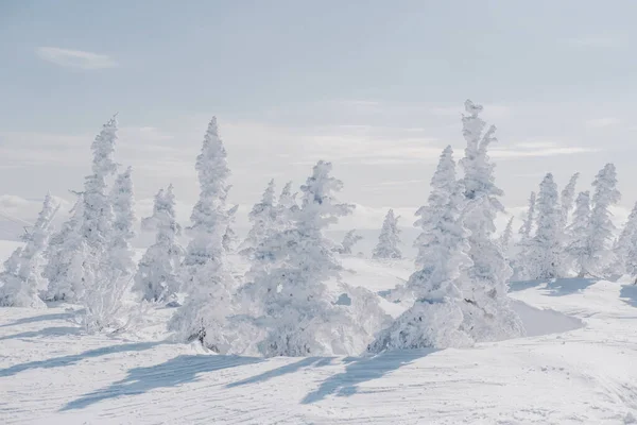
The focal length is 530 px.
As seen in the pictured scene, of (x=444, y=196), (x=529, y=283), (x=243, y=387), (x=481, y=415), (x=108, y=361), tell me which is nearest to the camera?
(x=481, y=415)

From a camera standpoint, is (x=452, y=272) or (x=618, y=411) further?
(x=452, y=272)

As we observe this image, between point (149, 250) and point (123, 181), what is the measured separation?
552 cm

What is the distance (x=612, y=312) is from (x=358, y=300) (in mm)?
20321

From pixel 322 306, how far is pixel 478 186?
1074 centimetres

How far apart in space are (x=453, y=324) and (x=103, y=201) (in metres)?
27.6

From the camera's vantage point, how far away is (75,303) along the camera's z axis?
37062 millimetres

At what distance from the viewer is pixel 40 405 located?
42.7 ft

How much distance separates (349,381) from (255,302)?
7.78m

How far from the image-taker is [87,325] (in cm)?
2223

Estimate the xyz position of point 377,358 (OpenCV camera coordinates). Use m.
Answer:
(1.91, 4.73, 17.12)

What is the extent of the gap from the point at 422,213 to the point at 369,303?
5.79m

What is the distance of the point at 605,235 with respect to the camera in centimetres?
5097

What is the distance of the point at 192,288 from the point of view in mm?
23984

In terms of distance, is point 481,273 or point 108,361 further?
point 481,273

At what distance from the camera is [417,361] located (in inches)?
638

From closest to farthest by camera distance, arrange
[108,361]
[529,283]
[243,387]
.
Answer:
[243,387]
[108,361]
[529,283]

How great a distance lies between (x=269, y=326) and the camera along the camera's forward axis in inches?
760

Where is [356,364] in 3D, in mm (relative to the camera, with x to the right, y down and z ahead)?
(1148, 4642, 16094)

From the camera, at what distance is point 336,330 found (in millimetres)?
20594

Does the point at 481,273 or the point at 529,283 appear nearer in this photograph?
the point at 481,273

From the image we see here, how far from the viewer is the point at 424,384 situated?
13828 millimetres

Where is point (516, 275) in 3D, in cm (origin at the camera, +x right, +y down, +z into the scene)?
(2391, 763, 6378)
